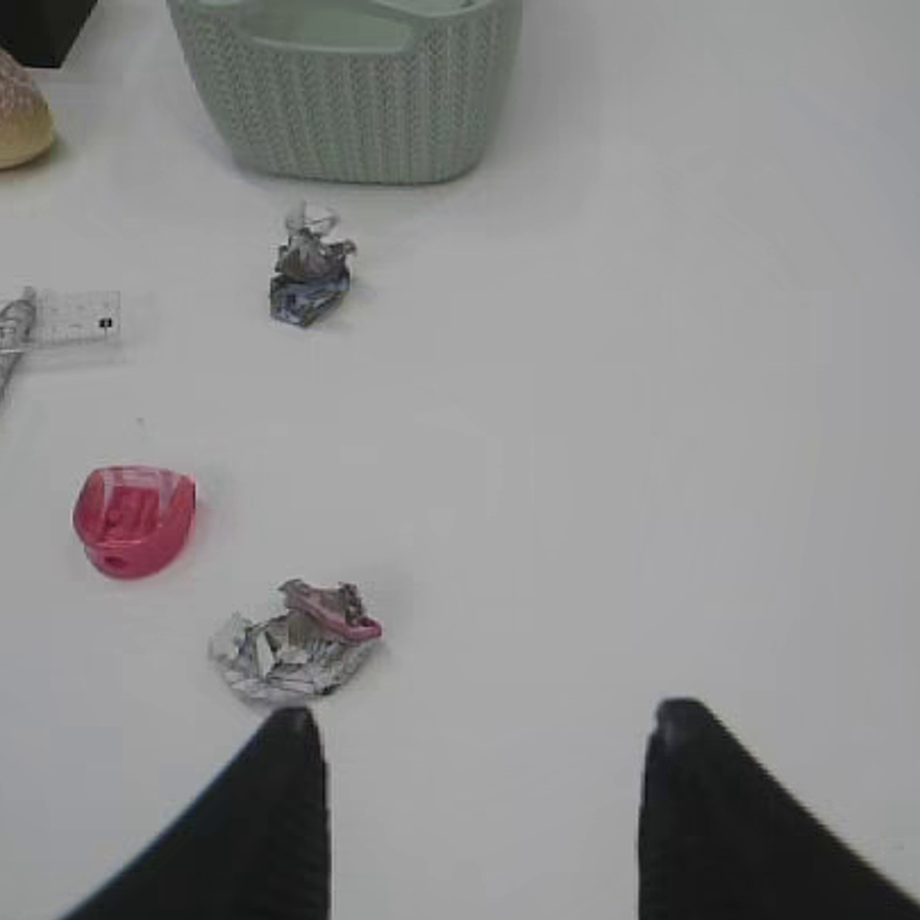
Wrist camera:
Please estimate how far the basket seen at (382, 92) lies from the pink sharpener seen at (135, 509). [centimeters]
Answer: 21.0
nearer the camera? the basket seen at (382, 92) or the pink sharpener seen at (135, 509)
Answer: pink sharpener
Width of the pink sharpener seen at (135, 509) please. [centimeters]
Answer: 3.9
